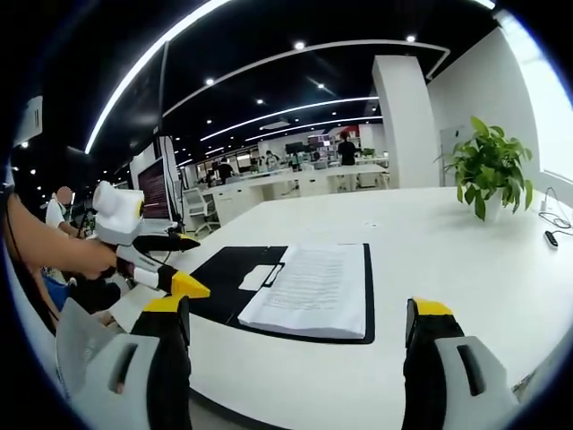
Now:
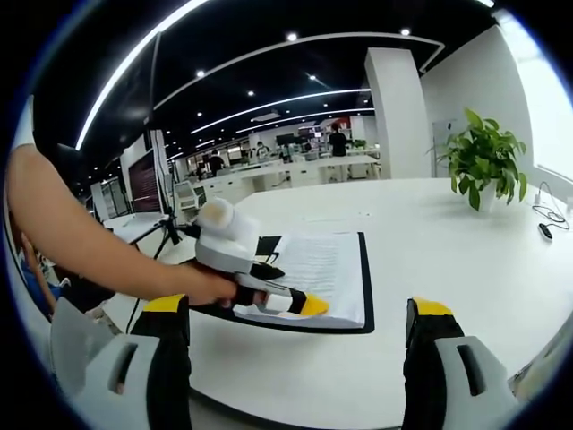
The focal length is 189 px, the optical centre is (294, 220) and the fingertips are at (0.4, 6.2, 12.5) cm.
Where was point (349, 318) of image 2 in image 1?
[350, 329]
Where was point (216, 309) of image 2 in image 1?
[220, 316]
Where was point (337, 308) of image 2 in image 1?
[339, 319]
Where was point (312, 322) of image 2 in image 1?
[314, 331]
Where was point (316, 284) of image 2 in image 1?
[319, 295]
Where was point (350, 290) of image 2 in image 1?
[353, 301]
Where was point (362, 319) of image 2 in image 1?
[362, 330]
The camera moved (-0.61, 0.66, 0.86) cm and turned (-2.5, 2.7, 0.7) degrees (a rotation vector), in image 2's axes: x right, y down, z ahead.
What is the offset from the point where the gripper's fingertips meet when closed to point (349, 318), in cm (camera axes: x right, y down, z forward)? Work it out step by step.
Same point in image 1: (350, 329)
Lens distortion: too large to triangulate
Depth ≈ 23.2 cm
Right of the camera ≈ 7.8 cm
Down from the camera ≈ 13.7 cm
From the fingertips = (right, down, depth) − fingertips = (7.8, 13.7, 23.2) − (0.4, 6.2, 12.5) = (7.4, 7.5, 10.7) cm
Between the fingers? no
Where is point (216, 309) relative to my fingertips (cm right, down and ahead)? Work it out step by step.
Same point in image 1: (220, 316)
Lens distortion: too large to triangulate
Depth ≈ 30.8 cm
Right of the camera ≈ -14.7 cm
Down from the camera ≈ 16.9 cm
From the fingertips = (right, down, depth) − fingertips = (-14.7, 16.9, 30.8) − (0.4, 6.2, 12.5) = (-15.1, 10.7, 18.3) cm
Between the fingers? no
